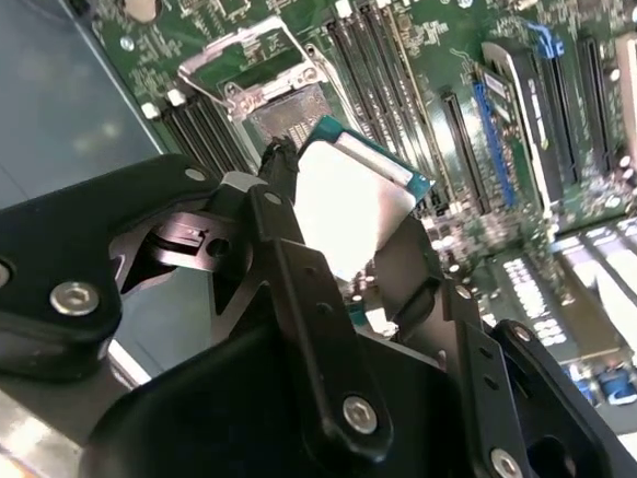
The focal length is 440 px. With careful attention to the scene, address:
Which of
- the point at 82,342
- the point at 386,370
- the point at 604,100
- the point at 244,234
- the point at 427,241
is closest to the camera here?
the point at 82,342

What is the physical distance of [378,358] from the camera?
3.44 inches

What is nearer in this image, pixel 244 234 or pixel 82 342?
pixel 82 342

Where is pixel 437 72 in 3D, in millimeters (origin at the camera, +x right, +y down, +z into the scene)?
(73, -103, 265)

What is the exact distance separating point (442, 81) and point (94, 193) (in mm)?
237

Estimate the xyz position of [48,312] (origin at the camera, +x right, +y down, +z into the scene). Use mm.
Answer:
(-38, 10, 61)

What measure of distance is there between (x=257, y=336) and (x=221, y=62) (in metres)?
0.237

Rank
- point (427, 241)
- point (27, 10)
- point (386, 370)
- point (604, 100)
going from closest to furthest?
point (386, 370) → point (427, 241) → point (27, 10) → point (604, 100)

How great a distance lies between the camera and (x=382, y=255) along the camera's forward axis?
16.1 cm

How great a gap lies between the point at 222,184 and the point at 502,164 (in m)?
0.231

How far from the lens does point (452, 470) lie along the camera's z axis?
0.071 meters

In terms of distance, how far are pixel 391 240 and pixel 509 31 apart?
173mm

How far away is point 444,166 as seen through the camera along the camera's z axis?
29.5 centimetres

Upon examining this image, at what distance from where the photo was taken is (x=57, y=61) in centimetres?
23.2

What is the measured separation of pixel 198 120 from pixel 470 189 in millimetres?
192

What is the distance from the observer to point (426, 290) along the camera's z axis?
0.423ft

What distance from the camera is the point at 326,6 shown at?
0.816 ft

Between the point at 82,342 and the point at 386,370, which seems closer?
the point at 82,342

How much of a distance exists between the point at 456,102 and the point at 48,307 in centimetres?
26.1

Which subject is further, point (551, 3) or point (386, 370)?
point (551, 3)

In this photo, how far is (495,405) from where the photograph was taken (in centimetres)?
8.2

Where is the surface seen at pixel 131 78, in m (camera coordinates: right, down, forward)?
(-0.122, -0.105, 0.279)

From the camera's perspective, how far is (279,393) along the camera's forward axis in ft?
0.227
